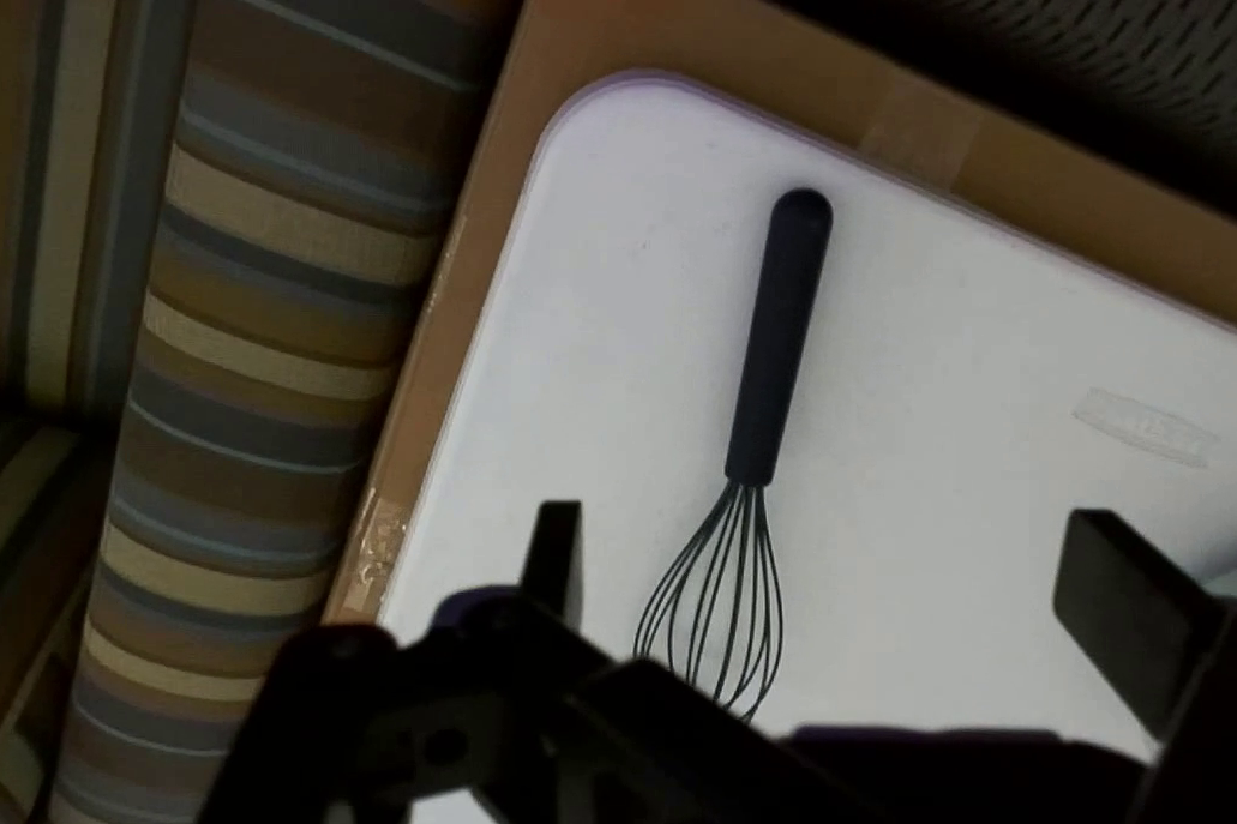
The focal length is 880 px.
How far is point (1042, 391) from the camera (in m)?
0.402
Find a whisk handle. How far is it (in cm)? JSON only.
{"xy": [800, 214], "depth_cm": 34.3}
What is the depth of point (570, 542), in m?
0.137
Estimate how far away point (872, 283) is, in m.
0.375
